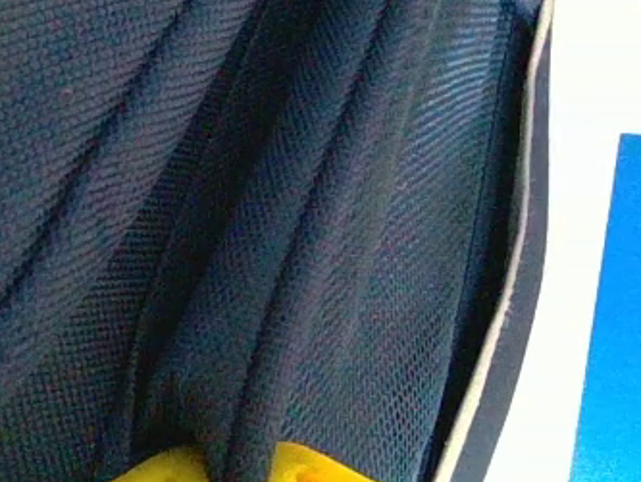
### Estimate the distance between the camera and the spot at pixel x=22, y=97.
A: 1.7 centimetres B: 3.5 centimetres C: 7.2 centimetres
C

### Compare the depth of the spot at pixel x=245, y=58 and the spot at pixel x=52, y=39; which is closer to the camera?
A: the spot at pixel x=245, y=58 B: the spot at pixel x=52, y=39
B

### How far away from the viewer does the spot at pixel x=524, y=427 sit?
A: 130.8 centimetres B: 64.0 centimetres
B

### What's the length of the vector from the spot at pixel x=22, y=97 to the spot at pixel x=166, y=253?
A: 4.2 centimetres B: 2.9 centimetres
B

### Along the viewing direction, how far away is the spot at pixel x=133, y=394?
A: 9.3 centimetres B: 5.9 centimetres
A

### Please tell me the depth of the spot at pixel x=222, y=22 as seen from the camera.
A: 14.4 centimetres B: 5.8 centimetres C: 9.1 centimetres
C

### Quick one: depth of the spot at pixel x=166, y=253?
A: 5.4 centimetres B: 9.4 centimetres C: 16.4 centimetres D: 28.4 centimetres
B

